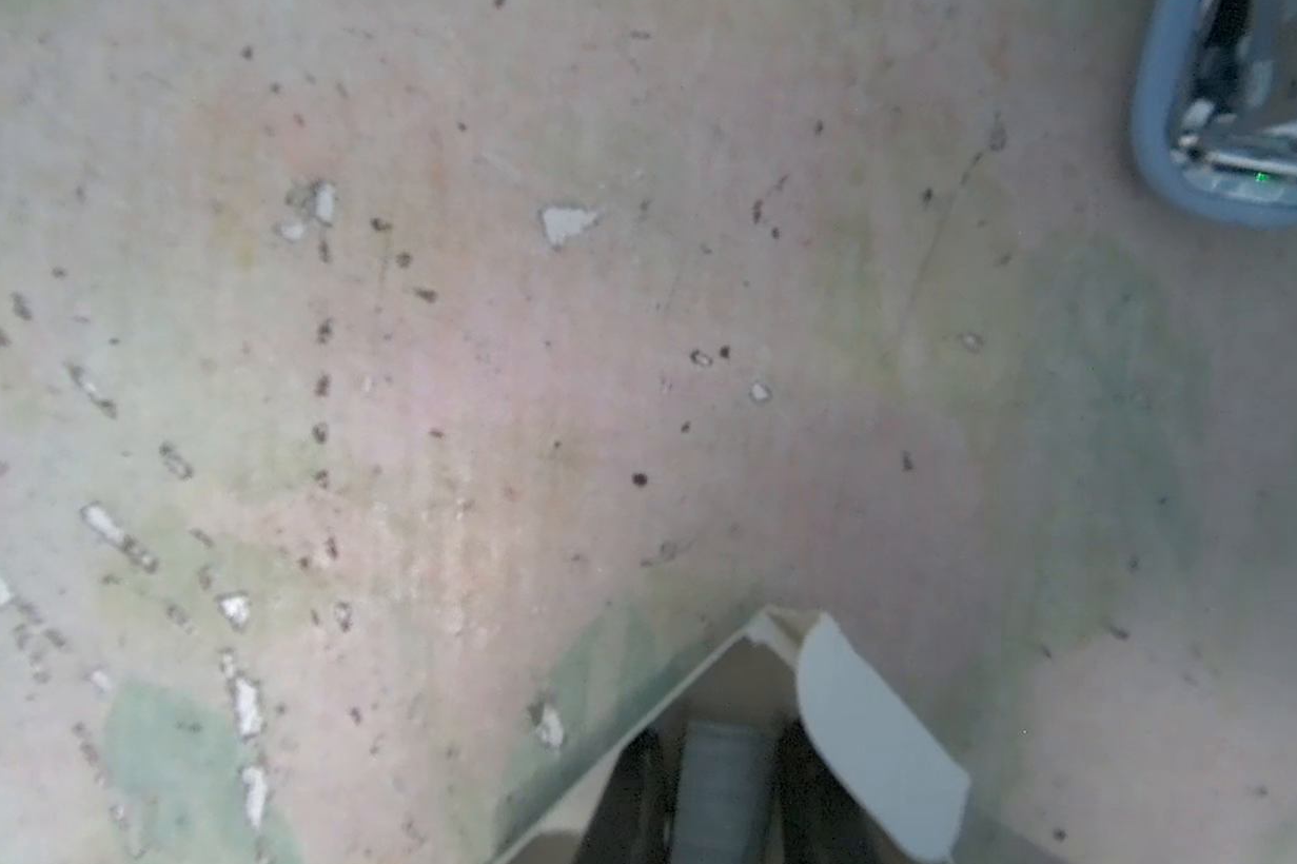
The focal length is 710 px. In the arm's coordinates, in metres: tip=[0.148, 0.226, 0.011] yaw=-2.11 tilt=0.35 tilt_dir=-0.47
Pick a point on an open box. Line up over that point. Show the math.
Open box: pixel (879, 742)
Where the gripper would land: (705, 761)
Gap right in the picture ≈ 0.022 m
Gap up in the picture ≈ 0.005 m
Picture right, in the arm's axes = (cos(yaw), sin(yaw)) = (cos(-2.11), sin(-2.11)) = (-0.513, -0.858)
Picture up, in the arm's axes = (-sin(yaw), cos(yaw)) = (0.858, -0.513)
Move = gap right · picture right + gap up · picture up = 0.022 · (-0.513, -0.858) + 0.005 · (0.858, -0.513) = (-0.007, -0.021) m
Target = tip + move = (0.148, 0.226) + (-0.007, -0.021) = (0.141, 0.205) m
Length of the move = √((-0.007)² + (-0.021)²) = 0.022 m
Lined up already (within 0.02 m)? 0.022 ≥ 0.02, so no
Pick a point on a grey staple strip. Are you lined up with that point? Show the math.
Grey staple strip: pixel (721, 852)
Where the gripper would land: (705, 761)
Gap right in the picture ≈ 0.002 m
Gap up in the picture ≈ -0.003 m
Picture right, in the arm's axes = (cos(yaw), sin(yaw)) = (cos(-2.11), sin(-2.11)) = (-0.513, -0.858)
Picture up, in the arm's axes = (-sin(yaw), cos(yaw)) = (0.858, -0.513)
Move = gap right · picture right + gap up · picture up = 0.002 · (-0.513, -0.858) + (-0.003) · (0.858, -0.513) = (-0.004, 0.000) m
Target = tip + move = (0.148, 0.226) + (-0.004, 0.000) = (0.144, 0.226) m
Length of the move = √((-0.004)² + 0.000²) = 0.004 m
Lined up (within 0.02 m)? 0.004 < 0.02, so yes
